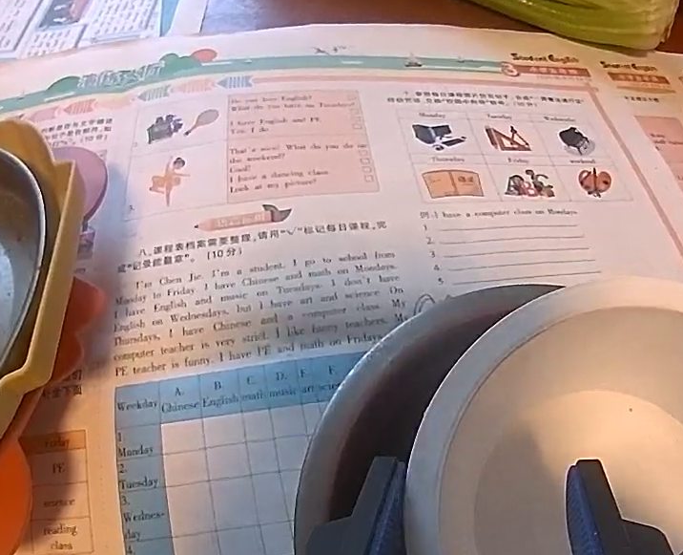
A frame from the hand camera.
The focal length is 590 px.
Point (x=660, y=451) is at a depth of 5.3 inches.
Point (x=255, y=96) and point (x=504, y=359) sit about 7.7 inches from each other.
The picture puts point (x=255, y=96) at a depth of 10.6 inches.
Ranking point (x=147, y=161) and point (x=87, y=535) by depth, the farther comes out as point (x=147, y=161).
